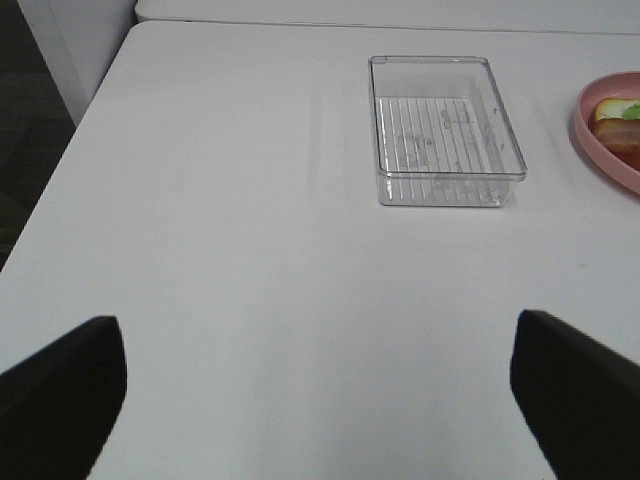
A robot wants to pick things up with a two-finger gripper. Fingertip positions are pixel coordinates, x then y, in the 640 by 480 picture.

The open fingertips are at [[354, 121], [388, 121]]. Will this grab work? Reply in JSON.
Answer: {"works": true}

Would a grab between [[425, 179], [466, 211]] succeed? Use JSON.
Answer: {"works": false, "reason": "off_balance"}

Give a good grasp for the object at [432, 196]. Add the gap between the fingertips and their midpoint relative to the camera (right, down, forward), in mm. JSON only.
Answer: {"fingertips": [[358, 127], [385, 130]], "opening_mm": 30, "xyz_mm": [59, -97, 537]}

